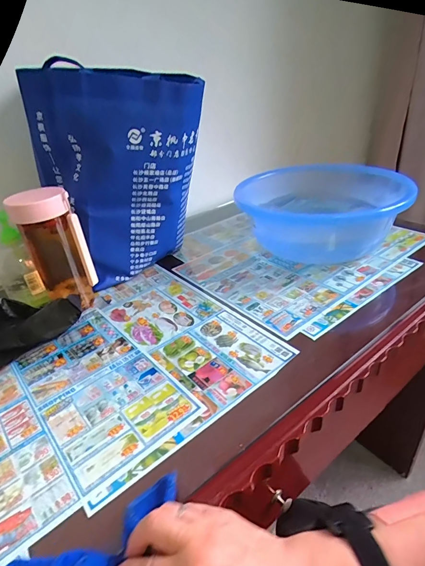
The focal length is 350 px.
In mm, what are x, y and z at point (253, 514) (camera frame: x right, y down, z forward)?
(50, 282, 423)

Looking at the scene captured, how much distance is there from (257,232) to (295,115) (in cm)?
46.4

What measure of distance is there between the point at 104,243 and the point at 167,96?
25.4 centimetres

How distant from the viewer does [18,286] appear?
0.581m

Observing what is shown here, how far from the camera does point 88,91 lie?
47.7 cm

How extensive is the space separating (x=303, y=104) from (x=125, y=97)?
53.4cm

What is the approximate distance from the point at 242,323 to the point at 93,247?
28.9 cm

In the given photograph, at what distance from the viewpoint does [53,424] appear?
0.398 metres

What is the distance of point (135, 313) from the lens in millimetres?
568

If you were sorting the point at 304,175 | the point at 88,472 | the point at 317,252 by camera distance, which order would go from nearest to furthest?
the point at 88,472 → the point at 317,252 → the point at 304,175

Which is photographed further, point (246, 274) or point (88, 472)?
point (246, 274)

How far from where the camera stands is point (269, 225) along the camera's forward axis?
2.005ft

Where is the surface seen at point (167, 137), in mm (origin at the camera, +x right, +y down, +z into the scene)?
(-69, -226, 537)

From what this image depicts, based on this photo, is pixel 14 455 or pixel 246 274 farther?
pixel 246 274

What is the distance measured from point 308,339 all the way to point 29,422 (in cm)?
36.2

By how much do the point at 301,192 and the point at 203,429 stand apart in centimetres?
61.5

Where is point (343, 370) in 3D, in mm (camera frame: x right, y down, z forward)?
(163, 109, 431)

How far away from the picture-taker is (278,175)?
74.9cm

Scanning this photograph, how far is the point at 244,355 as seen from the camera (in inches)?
18.24

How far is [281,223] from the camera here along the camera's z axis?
582mm

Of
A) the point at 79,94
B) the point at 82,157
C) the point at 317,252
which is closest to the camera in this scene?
the point at 79,94

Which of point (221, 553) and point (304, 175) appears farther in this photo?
point (304, 175)

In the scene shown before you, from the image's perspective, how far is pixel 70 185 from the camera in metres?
0.561
